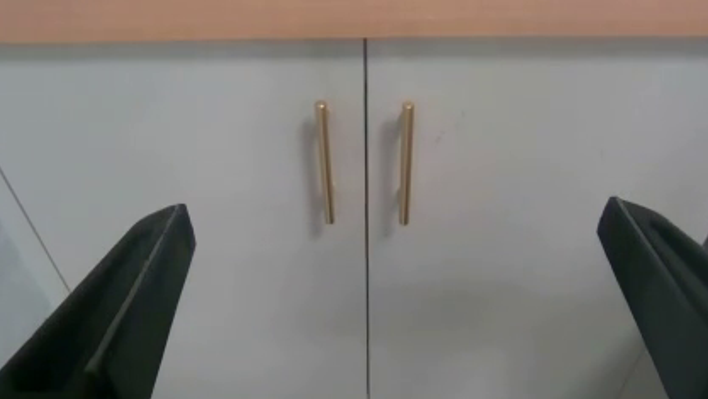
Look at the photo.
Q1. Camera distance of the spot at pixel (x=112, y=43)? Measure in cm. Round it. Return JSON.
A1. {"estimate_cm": 51}

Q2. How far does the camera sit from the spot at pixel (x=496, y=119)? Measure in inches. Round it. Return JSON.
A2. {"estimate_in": 22}

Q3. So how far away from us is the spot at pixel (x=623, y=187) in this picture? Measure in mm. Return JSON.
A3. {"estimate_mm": 599}

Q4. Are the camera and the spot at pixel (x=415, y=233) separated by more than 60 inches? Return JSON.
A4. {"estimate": false}

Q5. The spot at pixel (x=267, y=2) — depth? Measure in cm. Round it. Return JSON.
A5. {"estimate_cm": 52}

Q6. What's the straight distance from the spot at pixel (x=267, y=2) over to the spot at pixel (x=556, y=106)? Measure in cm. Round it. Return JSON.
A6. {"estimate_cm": 29}

